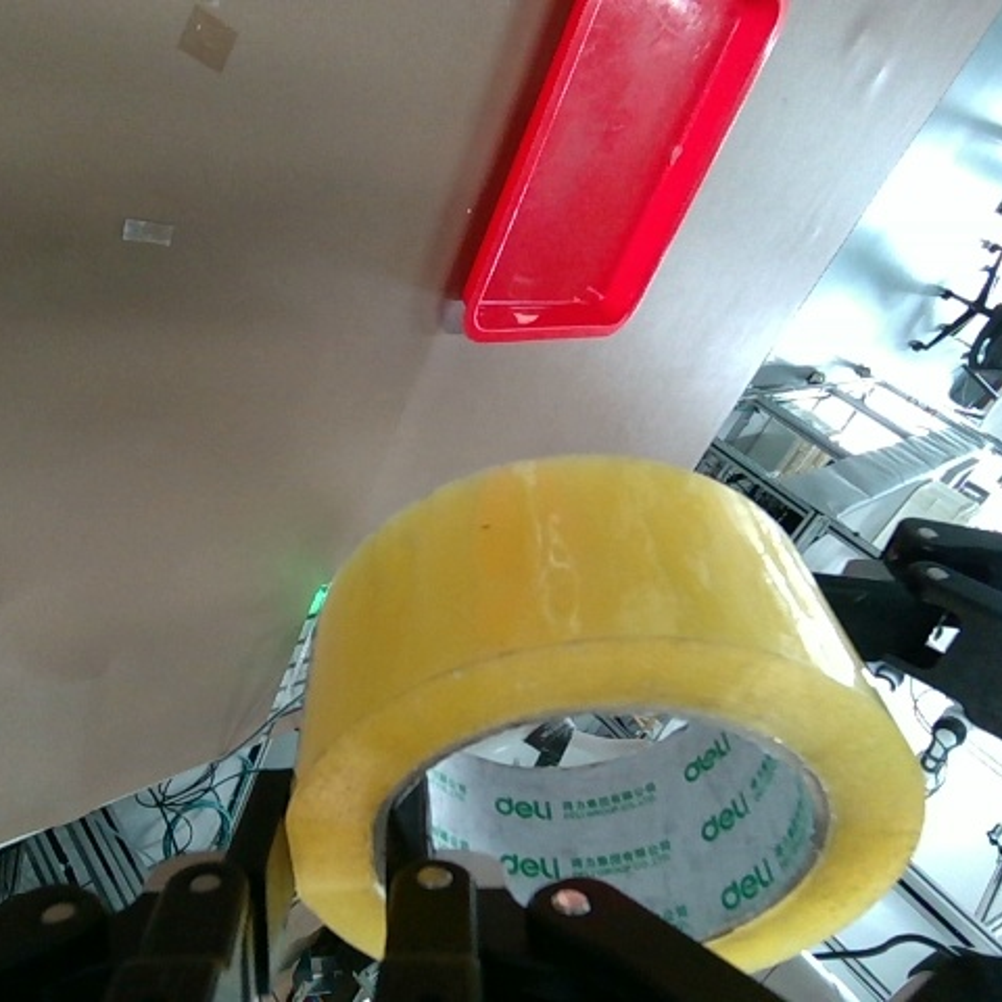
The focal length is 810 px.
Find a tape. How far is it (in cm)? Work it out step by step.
Location: (595, 606)
Edge pixels: (307, 700), (891, 720)
Span in pixels = √((891 − 307)² + (720 − 700)²) = 584 px
True span ≈ 8.9 cm
Distance from the camera = focal length × true span ÷ span in pixels = 810 × 8.9 ÷ 584 = 12.3 cm
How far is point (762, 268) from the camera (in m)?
1.11
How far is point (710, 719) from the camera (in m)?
0.12
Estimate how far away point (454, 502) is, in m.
0.14
